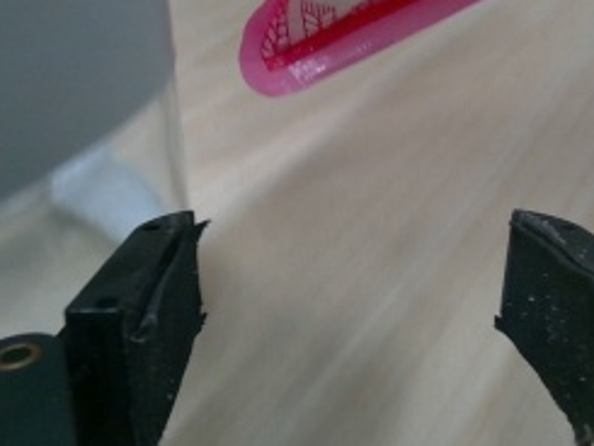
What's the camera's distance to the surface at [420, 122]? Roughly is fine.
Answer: 19 centimetres
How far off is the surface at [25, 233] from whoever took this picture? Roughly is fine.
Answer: 14 centimetres
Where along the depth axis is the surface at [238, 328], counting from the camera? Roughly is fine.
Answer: 13 centimetres
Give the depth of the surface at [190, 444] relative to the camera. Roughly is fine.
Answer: 11 centimetres
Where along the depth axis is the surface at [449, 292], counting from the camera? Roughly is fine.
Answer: 14 centimetres
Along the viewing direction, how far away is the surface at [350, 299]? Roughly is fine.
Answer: 14 centimetres
